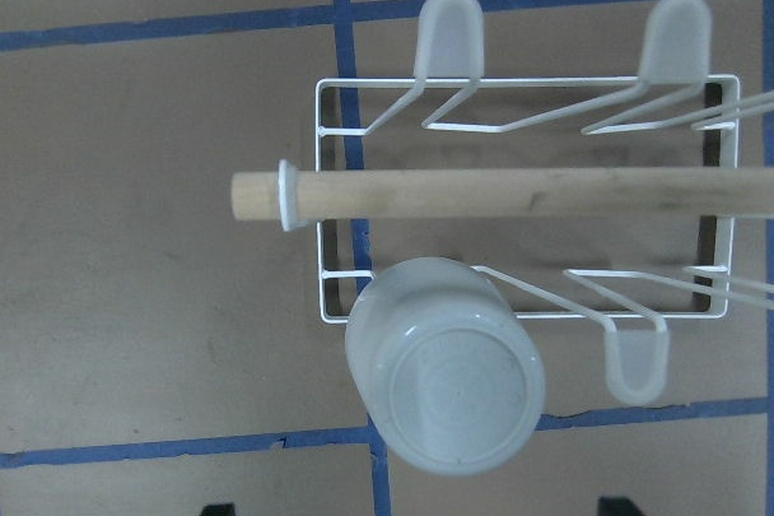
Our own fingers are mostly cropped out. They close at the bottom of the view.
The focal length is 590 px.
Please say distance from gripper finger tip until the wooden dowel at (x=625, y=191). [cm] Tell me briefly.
That's about 10.5 cm.
